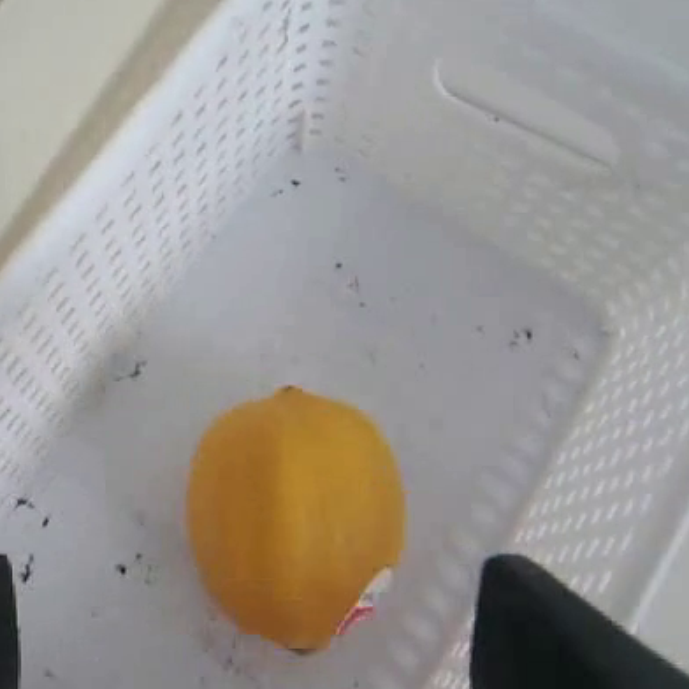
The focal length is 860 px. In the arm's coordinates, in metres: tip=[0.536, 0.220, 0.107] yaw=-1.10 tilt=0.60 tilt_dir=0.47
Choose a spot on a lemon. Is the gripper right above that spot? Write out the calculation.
Lemon: at (294, 487)
Spot straight below the gripper: (240, 606)
Gap right in the image ≈ 0.014 m
Gap up in the image ≈ 0.029 m
Image right, in the arm's axes = (cos(yaw), sin(yaw)) = (cos(-1.10), sin(-1.10)) = (0.454, -0.891)
Image up, in the arm's axes = (-sin(yaw), cos(yaw)) = (0.891, 0.454)
Move = gap right * image right + gap up * image up = 0.014 * (0.454, -0.891) + 0.029 * (0.891, 0.454) = (0.032, 0.001) m
Goal = tip + move = (0.536, 0.220) + (0.032, 0.001) = (0.568, 0.221) m
Length of the move = sqrt(0.032^2 + 0.001^2) = 0.032 m
Lined up (within 0.02 m)? 0.032 >= 0.02, so no
